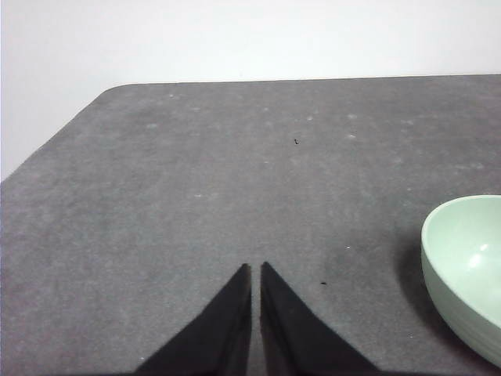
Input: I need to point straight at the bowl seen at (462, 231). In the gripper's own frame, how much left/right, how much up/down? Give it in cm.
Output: Right 15.0 centimetres; down 5.1 centimetres
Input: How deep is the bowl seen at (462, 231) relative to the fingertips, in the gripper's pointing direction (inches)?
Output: 5.1 inches
